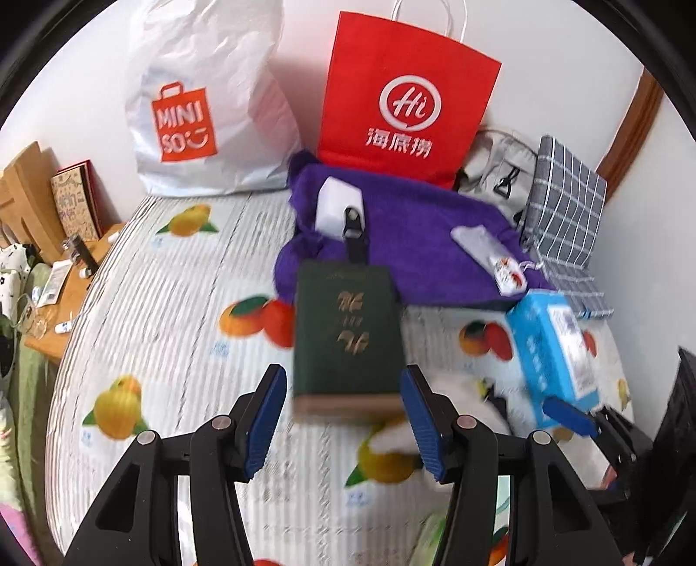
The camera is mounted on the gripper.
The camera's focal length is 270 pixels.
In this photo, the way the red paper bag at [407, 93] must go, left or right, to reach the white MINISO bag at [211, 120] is left.
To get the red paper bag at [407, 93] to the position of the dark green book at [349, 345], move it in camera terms 8.1 centimeters to the left, 30.6 centimeters down and 8.9 centimeters back.
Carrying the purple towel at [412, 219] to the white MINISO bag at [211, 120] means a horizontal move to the left in the frame.
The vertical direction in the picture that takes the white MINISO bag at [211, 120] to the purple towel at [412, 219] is down.
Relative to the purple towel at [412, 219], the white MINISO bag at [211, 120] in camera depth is closer.
